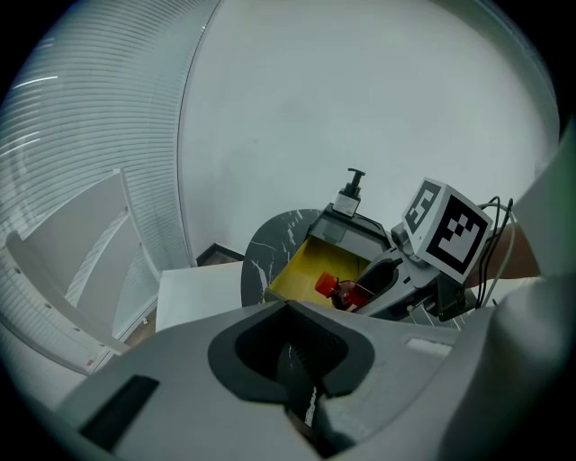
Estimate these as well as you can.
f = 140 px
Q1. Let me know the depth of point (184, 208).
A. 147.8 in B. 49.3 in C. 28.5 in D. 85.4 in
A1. C. 28.5 in

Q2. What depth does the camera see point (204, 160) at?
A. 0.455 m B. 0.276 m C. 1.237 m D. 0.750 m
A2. D. 0.750 m

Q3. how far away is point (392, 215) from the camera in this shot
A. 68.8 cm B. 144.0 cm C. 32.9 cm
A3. A. 68.8 cm

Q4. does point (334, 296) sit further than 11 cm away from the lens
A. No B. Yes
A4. B. Yes

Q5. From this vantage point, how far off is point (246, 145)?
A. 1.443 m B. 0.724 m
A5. B. 0.724 m

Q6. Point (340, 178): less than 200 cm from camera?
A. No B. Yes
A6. B. Yes

